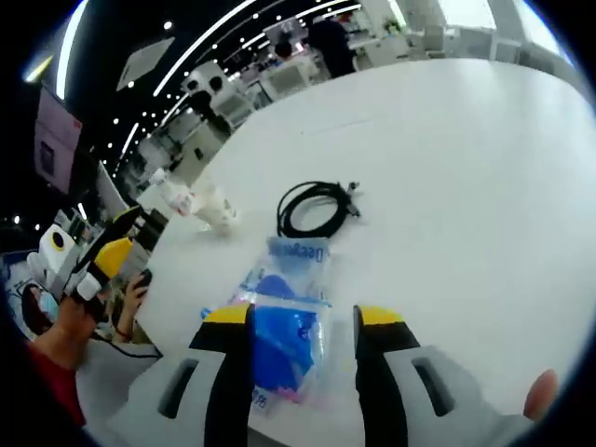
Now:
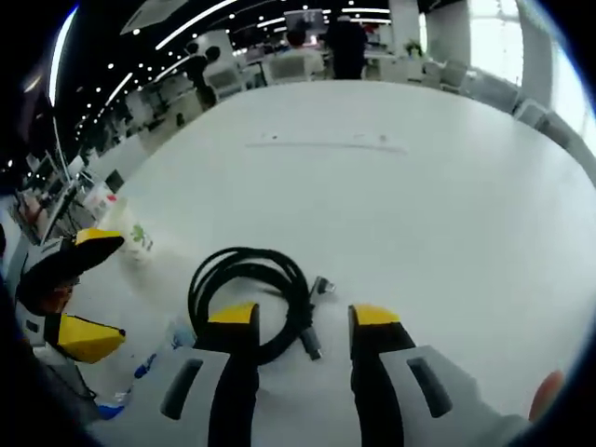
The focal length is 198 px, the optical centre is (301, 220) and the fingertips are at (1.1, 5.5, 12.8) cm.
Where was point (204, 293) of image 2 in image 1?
[286, 214]
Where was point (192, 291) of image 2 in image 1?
[279, 215]
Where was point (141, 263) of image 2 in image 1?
[229, 227]
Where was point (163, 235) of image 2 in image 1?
[242, 207]
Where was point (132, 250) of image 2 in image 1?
[223, 217]
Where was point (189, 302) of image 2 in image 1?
[276, 224]
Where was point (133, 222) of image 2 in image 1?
[223, 198]
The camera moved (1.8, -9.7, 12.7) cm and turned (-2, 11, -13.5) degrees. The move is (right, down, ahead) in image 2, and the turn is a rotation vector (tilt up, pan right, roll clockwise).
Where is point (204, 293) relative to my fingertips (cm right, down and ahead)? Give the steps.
Same point in image 1: (286, 214)
Lens distortion: too large to triangulate
Depth by eye ≈ 15.3 cm
Right of the camera ≈ -8.7 cm
Down from the camera ≈ 6.6 cm
From the fingertips = (right, down, depth) − fingertips = (-8.7, 6.6, 15.3) − (1.1, 5.5, 12.8) = (-9.8, 1.1, 2.5) cm
Would closing now pinch that exact spot? no
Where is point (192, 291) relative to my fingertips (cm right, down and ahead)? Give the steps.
Same point in image 1: (279, 215)
Lens distortion: too large to triangulate
Depth by eye ≈ 16.2 cm
Right of the camera ≈ -10.7 cm
Down from the camera ≈ 7.0 cm
From the fingertips = (right, down, depth) − fingertips = (-10.7, 7.0, 16.2) − (1.1, 5.5, 12.8) = (-11.8, 1.5, 3.4) cm
Would closing now pinch that exact spot? no
